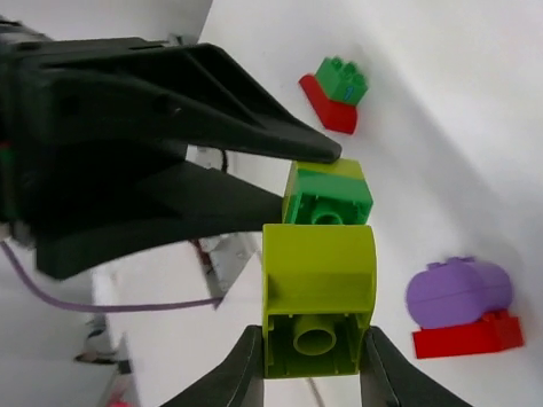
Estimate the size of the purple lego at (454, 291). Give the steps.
Physical size: about 6.8 cm
Opposite edges: (406, 304), (509, 278)
Apparent size = sqrt((509 - 406)^2 + (304 - 278)^2) = 106 px
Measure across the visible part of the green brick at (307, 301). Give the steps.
Physical size: about 3.2 cm
Opposite edges: (264, 301), (374, 301)
Apparent size = 374 - 264 = 110 px
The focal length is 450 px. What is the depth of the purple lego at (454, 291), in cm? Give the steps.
Distance = focal length * physical size / apparent size = 450 * 6.8 / 106 = 28.9 cm
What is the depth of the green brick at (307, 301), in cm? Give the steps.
Distance = focal length * physical size / apparent size = 450 * 3.2 / 110 = 13.1 cm
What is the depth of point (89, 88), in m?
0.141
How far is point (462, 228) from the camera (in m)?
0.311
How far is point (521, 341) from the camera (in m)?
0.276
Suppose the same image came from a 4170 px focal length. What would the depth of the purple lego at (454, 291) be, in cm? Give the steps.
Distance = focal length * physical size / apparent size = 4170 * 6.8 / 106 = 267.5 cm
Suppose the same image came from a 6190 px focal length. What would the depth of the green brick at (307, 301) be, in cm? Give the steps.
Distance = focal length * physical size / apparent size = 6190 * 3.2 / 110 = 180.1 cm
